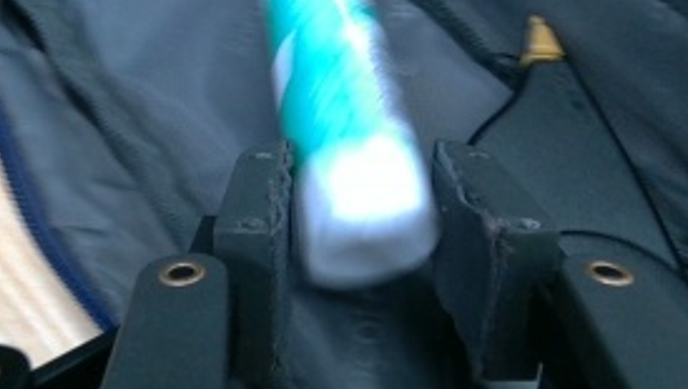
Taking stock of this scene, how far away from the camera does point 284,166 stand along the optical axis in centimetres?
9.0

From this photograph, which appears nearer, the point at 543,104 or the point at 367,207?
the point at 367,207

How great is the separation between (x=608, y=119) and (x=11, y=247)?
0.141 metres

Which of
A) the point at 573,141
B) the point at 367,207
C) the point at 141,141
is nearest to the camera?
the point at 367,207

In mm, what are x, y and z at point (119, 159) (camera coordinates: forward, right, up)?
(126, -53, 8)

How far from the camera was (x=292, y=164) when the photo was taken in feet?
0.305

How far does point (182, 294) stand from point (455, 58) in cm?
10.4

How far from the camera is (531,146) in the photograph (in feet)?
0.343

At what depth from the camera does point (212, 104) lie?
0.135m

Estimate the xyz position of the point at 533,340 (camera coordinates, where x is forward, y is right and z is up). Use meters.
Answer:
(0.076, 0.025, -0.019)

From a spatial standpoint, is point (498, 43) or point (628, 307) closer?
point (628, 307)

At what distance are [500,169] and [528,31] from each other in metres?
0.059

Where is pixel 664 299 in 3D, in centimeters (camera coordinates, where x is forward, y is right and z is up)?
(6.5, 3.7, -1.2)

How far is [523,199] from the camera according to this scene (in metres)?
0.079

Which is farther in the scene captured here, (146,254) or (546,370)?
(146,254)

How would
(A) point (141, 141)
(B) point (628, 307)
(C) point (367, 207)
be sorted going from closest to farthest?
(B) point (628, 307)
(C) point (367, 207)
(A) point (141, 141)

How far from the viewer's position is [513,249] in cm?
7.2

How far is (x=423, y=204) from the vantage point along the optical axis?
8.8 centimetres

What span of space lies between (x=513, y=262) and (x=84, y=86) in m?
0.110

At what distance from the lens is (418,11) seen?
0.148 m

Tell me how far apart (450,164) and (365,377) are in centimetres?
4.7

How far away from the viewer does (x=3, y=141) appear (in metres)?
0.113
